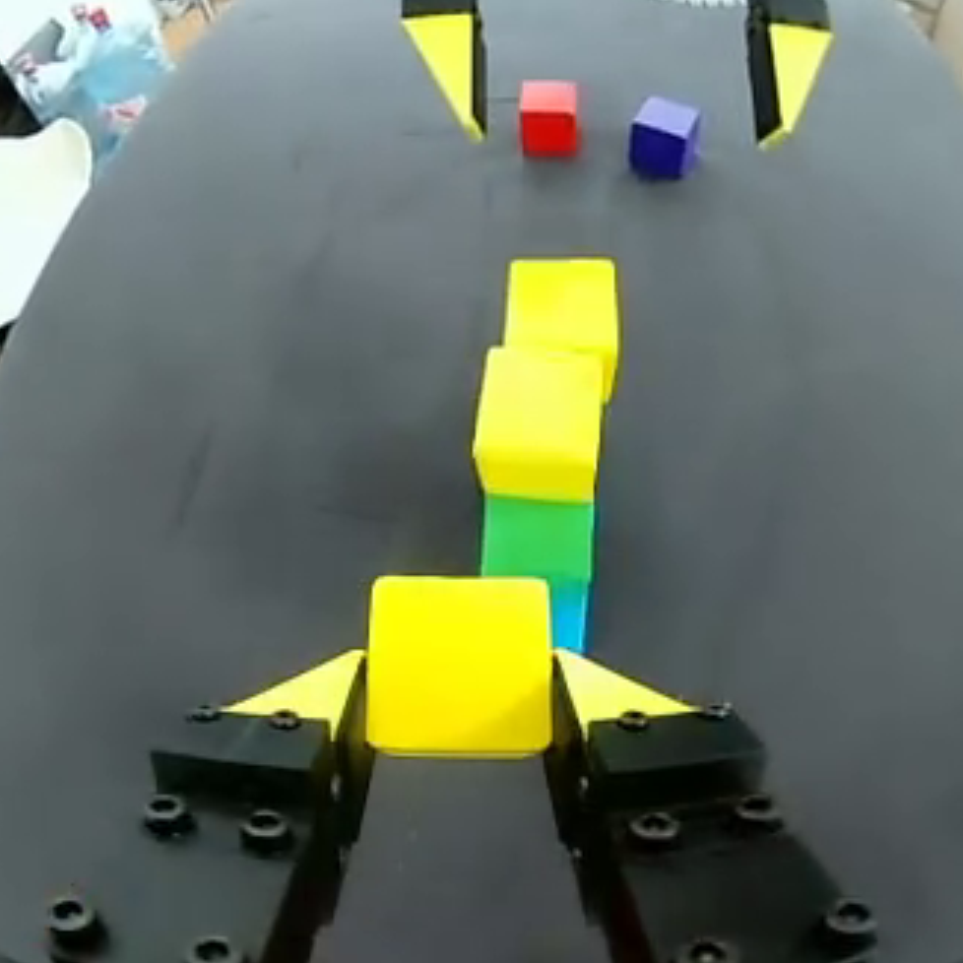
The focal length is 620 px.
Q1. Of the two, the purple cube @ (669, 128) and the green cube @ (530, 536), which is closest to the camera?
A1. The green cube sits closer.

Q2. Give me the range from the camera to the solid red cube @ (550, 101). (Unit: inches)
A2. Its depth is about 11.8 inches.

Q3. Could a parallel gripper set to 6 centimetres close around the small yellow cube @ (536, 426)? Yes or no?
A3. yes

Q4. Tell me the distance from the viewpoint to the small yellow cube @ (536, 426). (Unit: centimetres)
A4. The small yellow cube @ (536, 426) sits about 15.4 centimetres away.

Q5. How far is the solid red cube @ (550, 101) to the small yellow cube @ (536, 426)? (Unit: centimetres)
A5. Roughly 22.9 centimetres in a straight line.

